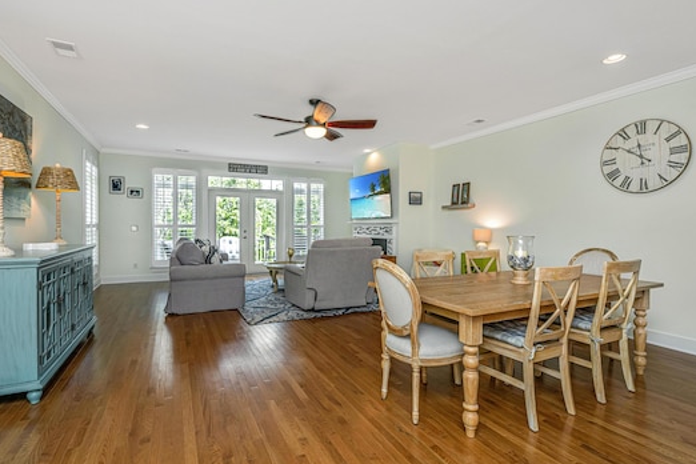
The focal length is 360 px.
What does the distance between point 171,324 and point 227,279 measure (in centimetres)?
93

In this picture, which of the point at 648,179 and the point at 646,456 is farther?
the point at 648,179

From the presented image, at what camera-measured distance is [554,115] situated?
470 cm

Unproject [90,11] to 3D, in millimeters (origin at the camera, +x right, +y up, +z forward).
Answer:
(-1850, 1580, 2479)

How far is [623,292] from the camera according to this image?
2.66m

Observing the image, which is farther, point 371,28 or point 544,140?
point 544,140

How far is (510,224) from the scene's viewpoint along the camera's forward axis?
539 cm

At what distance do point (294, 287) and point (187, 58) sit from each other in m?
3.25

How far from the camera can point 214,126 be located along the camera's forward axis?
5.47m

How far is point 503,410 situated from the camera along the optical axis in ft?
7.98

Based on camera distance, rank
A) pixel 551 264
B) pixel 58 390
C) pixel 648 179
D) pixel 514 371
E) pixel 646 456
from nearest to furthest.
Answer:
pixel 646 456, pixel 58 390, pixel 514 371, pixel 648 179, pixel 551 264

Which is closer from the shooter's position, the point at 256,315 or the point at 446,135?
the point at 256,315

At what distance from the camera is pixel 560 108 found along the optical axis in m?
4.59

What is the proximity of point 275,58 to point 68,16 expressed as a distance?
154 centimetres

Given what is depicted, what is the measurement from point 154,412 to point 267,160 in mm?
6806

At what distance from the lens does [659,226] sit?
3.75 m

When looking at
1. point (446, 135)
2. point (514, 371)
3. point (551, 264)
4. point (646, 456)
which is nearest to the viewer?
point (646, 456)

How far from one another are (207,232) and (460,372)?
6748 millimetres

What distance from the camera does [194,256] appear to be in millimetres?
4995

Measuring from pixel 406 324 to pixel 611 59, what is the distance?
3.15 m

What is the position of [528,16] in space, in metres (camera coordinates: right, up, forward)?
(1.32, 1.58, 2.61)

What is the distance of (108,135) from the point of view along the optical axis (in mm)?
6084

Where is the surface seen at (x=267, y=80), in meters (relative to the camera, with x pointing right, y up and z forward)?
(-0.85, 1.59, 3.69)
